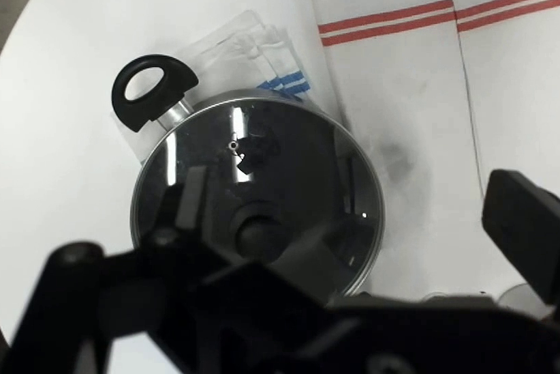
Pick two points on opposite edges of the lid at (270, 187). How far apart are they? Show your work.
True size ≈ 23.3 cm
Endpoints: (153, 151), (382, 221)
Size in pixels = √((382 − 153)² + (221 − 151)²) = 239 px
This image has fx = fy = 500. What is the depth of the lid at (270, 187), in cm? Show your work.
Depth = focal length × true size ÷ size in pixels = 500 × 23.3 ÷ 239 = 48.7 cm
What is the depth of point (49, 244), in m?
0.617
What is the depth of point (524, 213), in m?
0.140
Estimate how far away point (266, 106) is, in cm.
46.5
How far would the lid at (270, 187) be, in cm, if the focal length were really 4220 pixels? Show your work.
Depth = focal length × true size ÷ size in pixels = 4220 × 23.3 ÷ 239 = 411.4 cm
